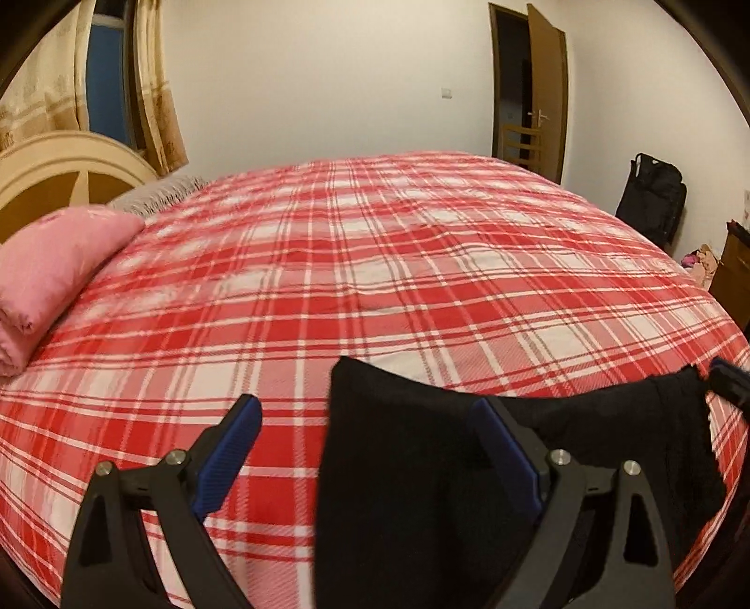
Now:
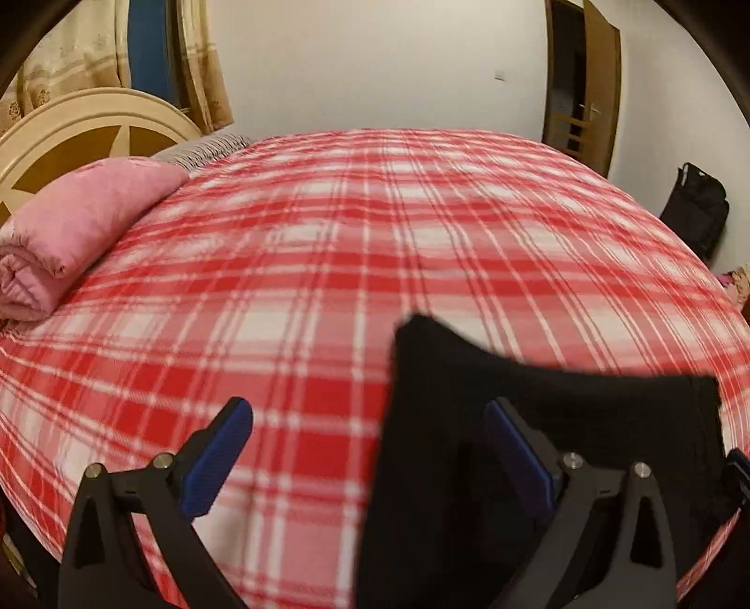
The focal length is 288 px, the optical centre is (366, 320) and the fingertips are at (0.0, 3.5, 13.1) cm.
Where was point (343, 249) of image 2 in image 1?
[285, 296]
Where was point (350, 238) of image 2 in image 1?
[292, 284]
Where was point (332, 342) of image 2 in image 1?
[274, 394]
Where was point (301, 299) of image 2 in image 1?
[245, 352]
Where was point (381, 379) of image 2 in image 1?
[320, 426]
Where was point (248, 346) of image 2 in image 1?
[200, 401]
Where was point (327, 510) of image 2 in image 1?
[281, 550]
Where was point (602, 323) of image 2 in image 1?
[550, 338]
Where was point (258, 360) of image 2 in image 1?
[208, 414]
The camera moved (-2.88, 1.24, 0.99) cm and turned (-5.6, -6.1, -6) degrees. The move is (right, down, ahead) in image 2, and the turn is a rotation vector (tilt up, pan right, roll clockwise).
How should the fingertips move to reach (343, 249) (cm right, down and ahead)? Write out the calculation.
Same point in image 1: (285, 296)
Lens distortion: too large to triangulate
Depth ~ 32.7 cm
Right of the camera ~ -2.7 cm
Down from the camera ~ -8.2 cm
Offset = (right, down, depth) - fingertips = (-2.7, -8.2, 32.7) - (0.0, 3.5, 13.1) = (-2.7, -11.7, 19.6) cm
If I closed now, would that point be between the fingertips? no
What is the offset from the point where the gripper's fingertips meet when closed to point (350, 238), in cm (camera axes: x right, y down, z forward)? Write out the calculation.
Same point in image 1: (292, 284)
Lens distortion: too large to triangulate
Depth ~ 34.4 cm
Right of the camera ~ -2.0 cm
Down from the camera ~ -10.0 cm
Offset = (right, down, depth) - fingertips = (-2.0, -10.0, 34.4) - (0.0, 3.5, 13.1) = (-2.0, -13.5, 21.3) cm
If I closed now, would that point be between the fingertips? no
